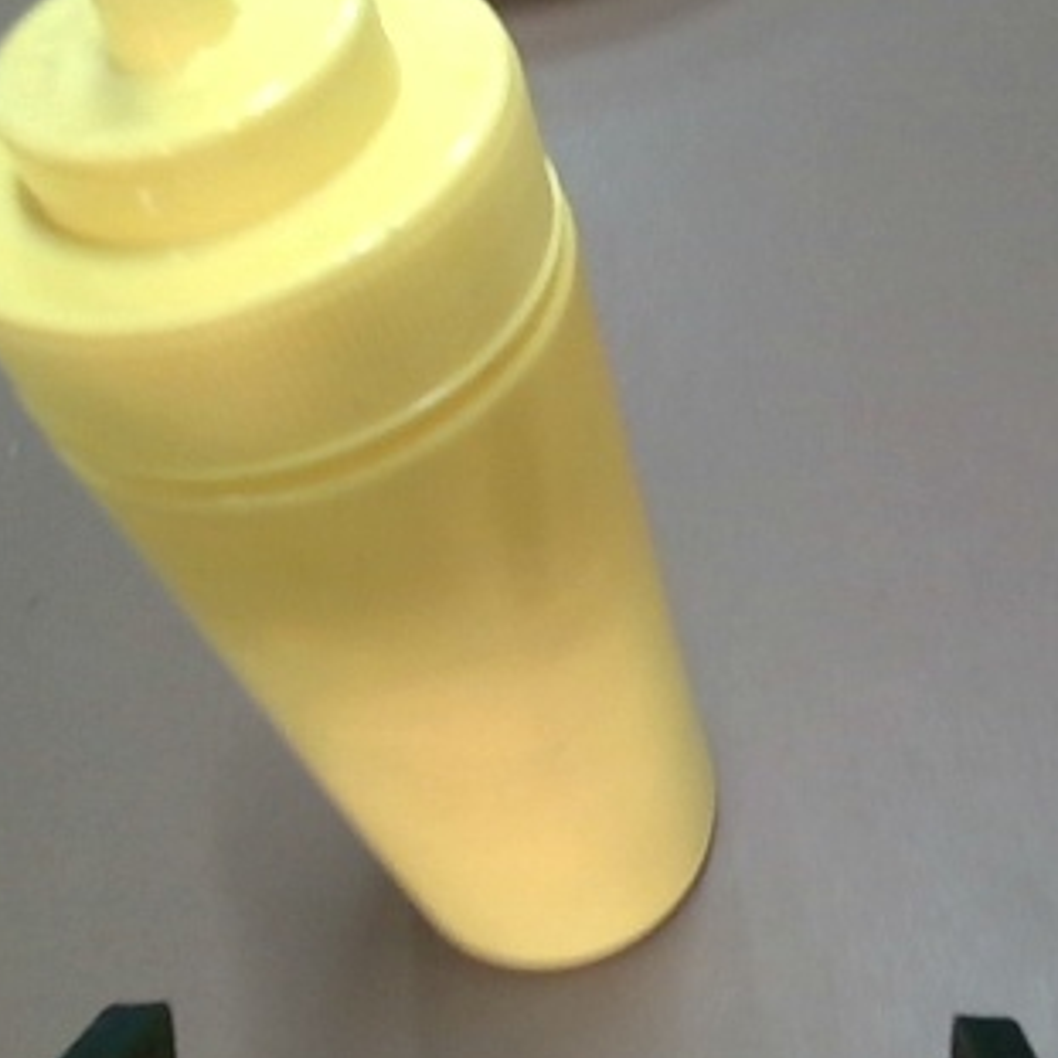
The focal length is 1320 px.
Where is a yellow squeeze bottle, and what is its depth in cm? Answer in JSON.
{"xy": [250, 219], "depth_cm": 11.7}
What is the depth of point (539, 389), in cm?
14.0
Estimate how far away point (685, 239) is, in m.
0.345
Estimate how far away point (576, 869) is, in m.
0.210
